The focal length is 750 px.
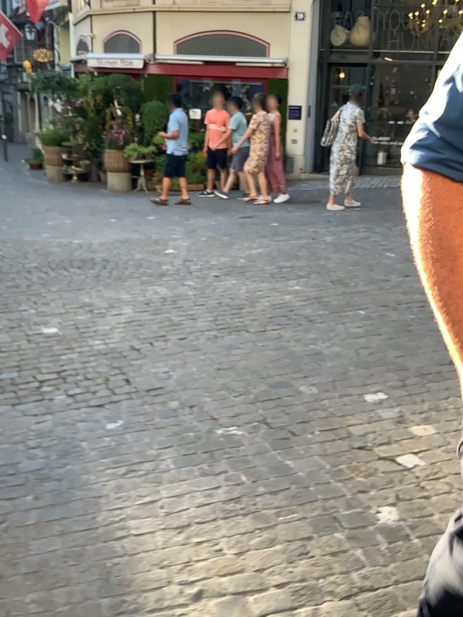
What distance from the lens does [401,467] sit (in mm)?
2857

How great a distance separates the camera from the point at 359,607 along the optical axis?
2037mm

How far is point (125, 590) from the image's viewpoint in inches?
84.1

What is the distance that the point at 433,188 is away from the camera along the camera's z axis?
94cm

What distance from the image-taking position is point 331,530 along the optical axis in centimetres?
243

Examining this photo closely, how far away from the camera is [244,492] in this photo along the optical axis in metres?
2.70

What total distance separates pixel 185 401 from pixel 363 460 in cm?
102

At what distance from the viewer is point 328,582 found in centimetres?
215

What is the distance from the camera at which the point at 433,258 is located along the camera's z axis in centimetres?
94

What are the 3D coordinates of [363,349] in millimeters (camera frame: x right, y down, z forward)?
(763, 235, 4321)

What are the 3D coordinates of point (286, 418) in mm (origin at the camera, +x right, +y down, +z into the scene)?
(247, 497, 3360)

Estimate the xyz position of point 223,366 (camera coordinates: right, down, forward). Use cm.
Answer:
(-4, 32, 409)

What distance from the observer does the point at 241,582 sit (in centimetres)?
216

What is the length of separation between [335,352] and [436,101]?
3.39 metres

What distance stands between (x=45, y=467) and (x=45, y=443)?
0.82ft
